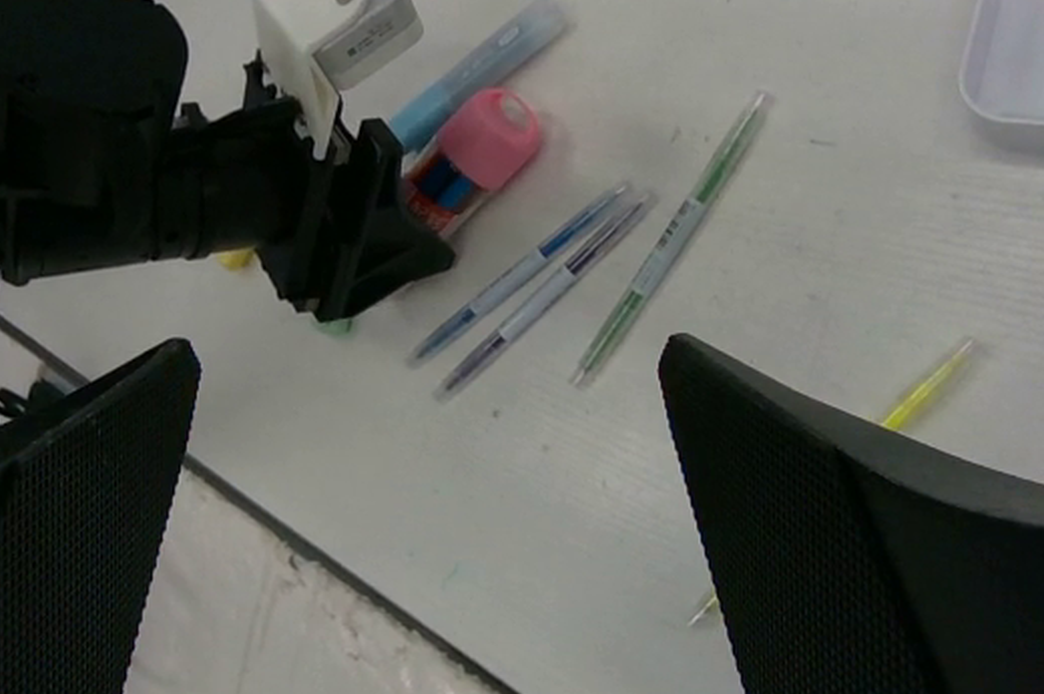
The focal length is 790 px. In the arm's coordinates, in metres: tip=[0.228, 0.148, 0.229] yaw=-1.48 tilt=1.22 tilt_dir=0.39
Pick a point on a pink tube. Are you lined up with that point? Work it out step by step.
Pink tube: at (486, 139)
Going straight down, the gripper lands at: (777, 377)
Error right in the picture: about -0.105 m
Error up in the picture: about 0.111 m
Picture right, in the arm's axes = (cos(yaw), sin(yaw)) = (cos(-1.48), sin(-1.48)) = (0.091, -0.996)
Picture up, in the arm's axes = (-sin(yaw), cos(yaw)) = (0.996, 0.091)
Move = error right * picture right + error up * picture up = -0.105 * (0.091, -0.996) + 0.111 * (0.996, 0.091) = (0.101, 0.115) m
Target = tip + move = (0.228, 0.148) + (0.101, 0.115) = (0.329, 0.263) m
Length of the move = sqrt(0.101^2 + 0.115^2) = 0.153 m
Lined up (within 0.02 m)? 0.153 >= 0.02, so no
